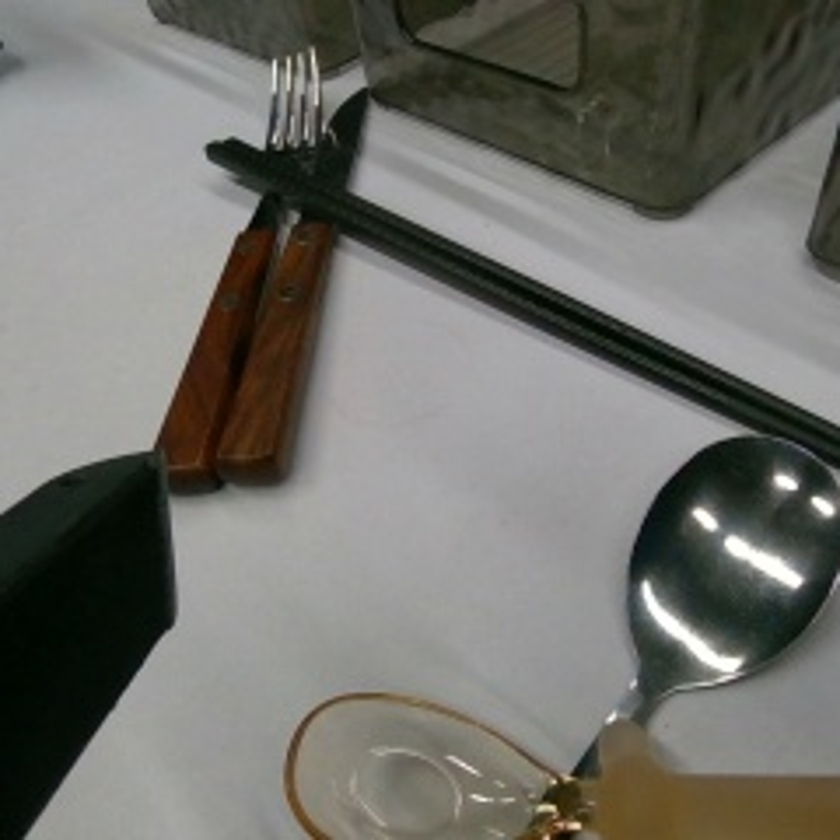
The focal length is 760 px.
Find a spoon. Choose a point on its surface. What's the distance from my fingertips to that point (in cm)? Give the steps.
Where the fingertips would meet: at (518, 464), depth ≈ 11.2 cm
Spoon: at (733, 561), depth ≈ 14.1 cm
Forward = object depth − fingertip depth = 14.1 − 11.2 = 2.9 cm
Right of the fingertips ≈ 4.2 cm
Down from the fingertips ≈ 2.0 cm
Distance = √(forward² + right² + down²) = √(2.9² + 4.2² + 2.0²) = 5.5 cm
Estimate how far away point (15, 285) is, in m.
0.253
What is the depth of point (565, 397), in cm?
18.8
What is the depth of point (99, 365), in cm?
22.0
